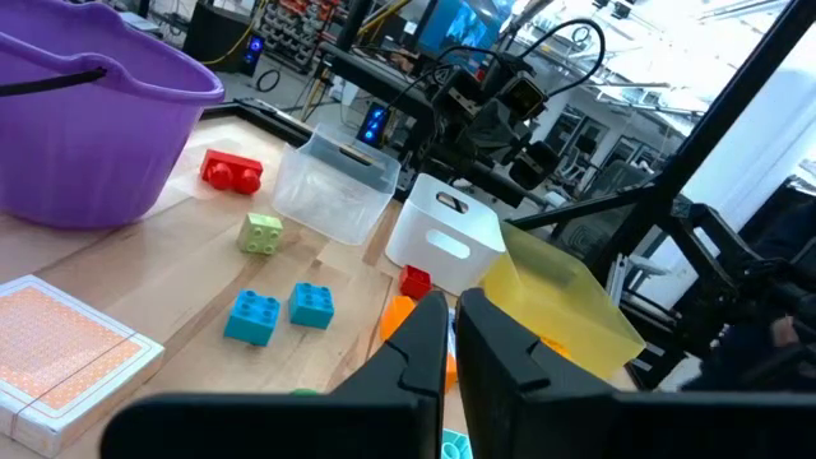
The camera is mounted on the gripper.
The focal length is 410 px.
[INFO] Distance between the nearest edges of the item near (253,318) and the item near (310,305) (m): 0.019
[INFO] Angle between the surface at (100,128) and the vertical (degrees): 16
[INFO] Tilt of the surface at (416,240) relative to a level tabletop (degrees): 87
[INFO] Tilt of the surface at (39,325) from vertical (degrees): 87
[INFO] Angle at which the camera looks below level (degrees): 21
